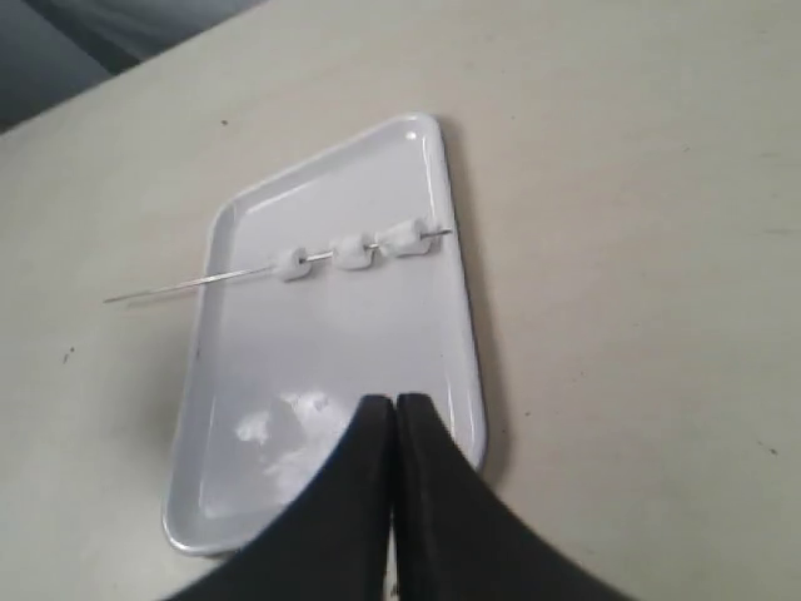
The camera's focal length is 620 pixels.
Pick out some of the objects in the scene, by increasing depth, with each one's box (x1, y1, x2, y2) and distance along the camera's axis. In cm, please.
1. skewer with white marshmallows: [104, 219, 452, 303]; 34.6 cm
2. white tray: [163, 114, 486, 555]; 36.7 cm

